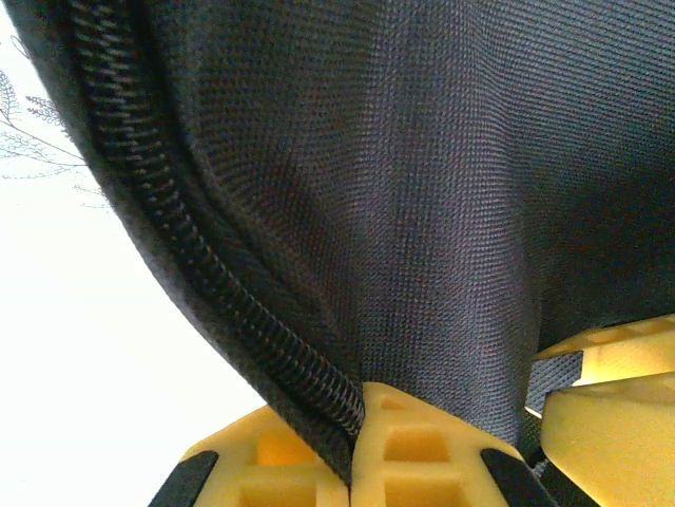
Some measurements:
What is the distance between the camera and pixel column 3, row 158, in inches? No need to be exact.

5 inches

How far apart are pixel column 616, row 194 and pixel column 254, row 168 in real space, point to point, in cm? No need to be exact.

13 centimetres

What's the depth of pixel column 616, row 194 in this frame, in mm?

136 millimetres

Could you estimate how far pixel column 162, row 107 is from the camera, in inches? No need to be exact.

2 inches

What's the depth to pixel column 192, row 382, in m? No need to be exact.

0.17 metres

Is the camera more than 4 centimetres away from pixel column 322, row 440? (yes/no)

Yes

